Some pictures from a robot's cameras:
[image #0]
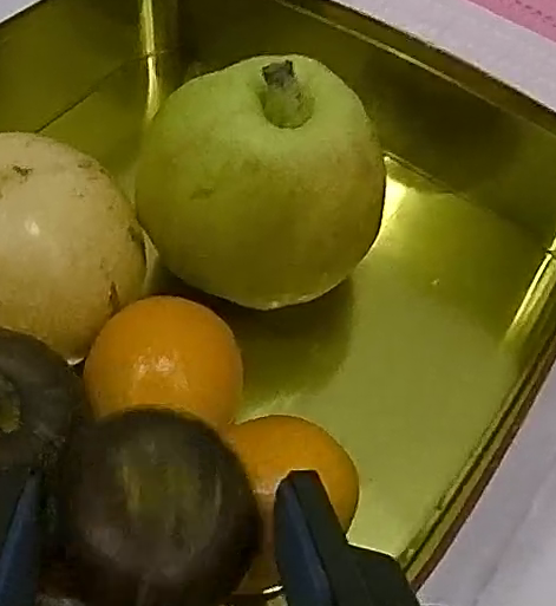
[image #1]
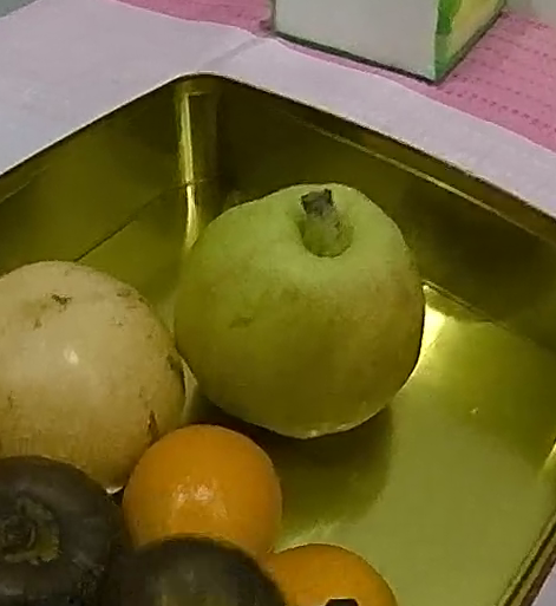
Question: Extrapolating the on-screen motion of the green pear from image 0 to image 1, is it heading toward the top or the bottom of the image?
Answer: the bottom

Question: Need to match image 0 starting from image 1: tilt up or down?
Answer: down

